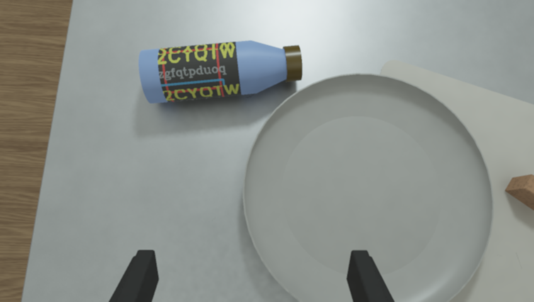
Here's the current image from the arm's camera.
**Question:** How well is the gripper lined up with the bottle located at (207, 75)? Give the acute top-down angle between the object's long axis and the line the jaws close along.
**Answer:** 7°

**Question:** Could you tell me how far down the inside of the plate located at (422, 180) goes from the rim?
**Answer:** 2.1 centimeters

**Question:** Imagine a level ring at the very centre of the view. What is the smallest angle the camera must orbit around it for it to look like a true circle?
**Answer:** 11°

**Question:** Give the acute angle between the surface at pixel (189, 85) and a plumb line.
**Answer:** 41°

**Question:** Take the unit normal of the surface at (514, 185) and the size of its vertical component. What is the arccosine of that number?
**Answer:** 90°

